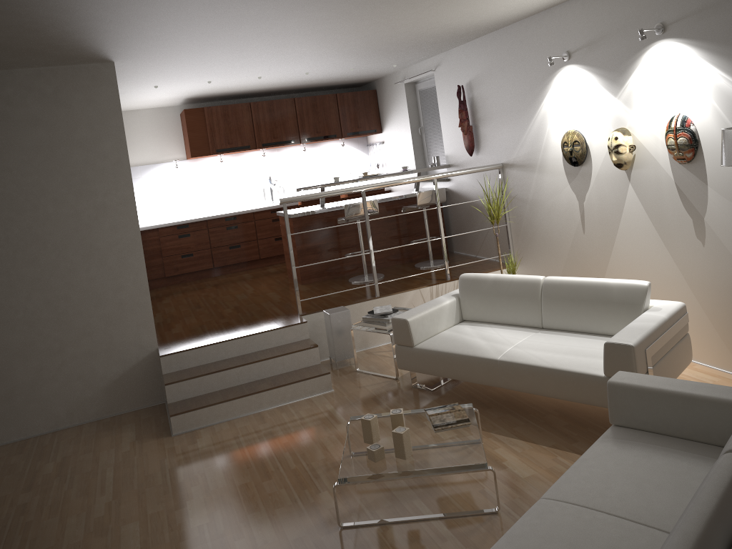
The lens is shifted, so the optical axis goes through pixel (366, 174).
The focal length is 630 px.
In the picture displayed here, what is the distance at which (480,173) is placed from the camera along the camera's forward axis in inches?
266

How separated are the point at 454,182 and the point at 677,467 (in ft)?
16.3

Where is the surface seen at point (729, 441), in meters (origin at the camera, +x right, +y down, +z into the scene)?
(1.17, 0.86, 2.01)

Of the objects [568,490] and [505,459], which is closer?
[568,490]

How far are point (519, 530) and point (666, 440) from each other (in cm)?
88

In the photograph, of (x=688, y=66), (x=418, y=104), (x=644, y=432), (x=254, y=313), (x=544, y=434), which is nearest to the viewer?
(x=644, y=432)

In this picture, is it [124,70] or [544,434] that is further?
[124,70]

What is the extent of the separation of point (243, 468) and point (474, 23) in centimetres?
399

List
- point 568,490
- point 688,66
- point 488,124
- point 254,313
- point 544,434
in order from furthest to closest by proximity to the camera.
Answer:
point 488,124 → point 254,313 → point 688,66 → point 544,434 → point 568,490

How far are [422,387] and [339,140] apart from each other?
5330 millimetres

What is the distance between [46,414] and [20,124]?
2.24 metres

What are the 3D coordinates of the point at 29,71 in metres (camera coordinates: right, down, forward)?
(-2.59, -0.79, 4.82)

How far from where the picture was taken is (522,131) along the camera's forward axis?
19.6 ft

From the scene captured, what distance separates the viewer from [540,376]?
3783 mm

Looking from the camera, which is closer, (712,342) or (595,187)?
(712,342)

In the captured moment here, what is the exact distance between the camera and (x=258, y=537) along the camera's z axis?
308 cm

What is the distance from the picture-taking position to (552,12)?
5.32 meters

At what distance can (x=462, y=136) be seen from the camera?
686 cm

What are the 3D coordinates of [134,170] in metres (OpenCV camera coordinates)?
(-3.12, -0.05, 8.46)

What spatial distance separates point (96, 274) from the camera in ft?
16.3

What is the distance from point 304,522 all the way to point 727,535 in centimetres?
206

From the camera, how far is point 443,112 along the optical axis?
7.33 m

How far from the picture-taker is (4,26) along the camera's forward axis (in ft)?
11.7
